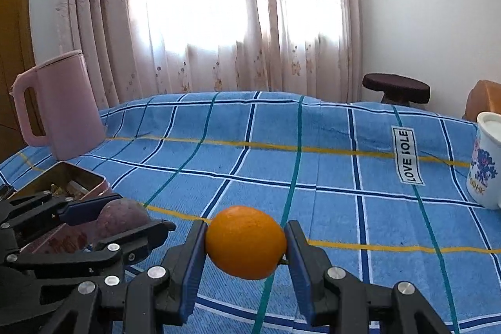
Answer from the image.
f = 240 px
In the real scene, the pink jug at [70, 116] and the stool at [401, 89] are separated by 197 cm, point to point.
The real-world width of the orange at [246, 244] is close to 4 cm.
Comparing how far the pink jug at [70, 116] and the orange at [246, 244] are from the camera, the farther is the pink jug.
